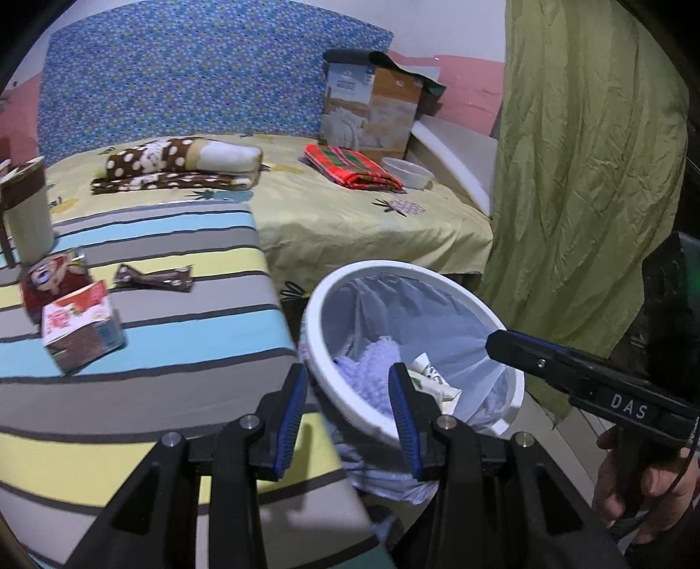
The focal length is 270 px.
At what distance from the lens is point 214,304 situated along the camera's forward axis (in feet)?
0.735

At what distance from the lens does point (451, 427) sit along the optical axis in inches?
2.91

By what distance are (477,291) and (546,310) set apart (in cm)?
27.8

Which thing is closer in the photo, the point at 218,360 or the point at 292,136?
the point at 218,360

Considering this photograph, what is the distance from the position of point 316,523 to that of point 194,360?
0.143 metres

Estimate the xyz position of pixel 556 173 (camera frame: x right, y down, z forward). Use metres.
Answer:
(0.714, -0.436, 0.630)

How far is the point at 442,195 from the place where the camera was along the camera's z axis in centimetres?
103.0

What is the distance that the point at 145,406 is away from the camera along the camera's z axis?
0.137 m

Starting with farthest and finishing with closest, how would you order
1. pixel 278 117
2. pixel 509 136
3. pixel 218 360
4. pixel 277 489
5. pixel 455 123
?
pixel 278 117 → pixel 455 123 → pixel 509 136 → pixel 218 360 → pixel 277 489

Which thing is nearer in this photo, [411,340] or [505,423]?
[505,423]

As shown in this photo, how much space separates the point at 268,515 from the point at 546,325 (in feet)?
3.212

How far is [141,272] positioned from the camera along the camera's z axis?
22.7cm

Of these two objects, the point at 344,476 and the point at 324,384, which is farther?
the point at 324,384

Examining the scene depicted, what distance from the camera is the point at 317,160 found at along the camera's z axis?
0.848m

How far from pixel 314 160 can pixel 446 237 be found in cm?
53.0

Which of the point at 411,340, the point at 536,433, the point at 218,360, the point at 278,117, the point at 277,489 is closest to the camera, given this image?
the point at 277,489

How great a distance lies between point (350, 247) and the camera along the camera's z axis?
617mm

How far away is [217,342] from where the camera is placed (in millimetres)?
197

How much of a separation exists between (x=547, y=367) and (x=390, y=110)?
4.074 ft

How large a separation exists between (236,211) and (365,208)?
401mm

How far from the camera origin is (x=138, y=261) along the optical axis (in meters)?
0.234

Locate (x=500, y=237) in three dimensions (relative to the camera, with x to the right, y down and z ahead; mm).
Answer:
(547, -228, 832)

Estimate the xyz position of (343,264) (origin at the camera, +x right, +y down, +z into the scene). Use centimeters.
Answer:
(-0.8, -8.9, 63.7)
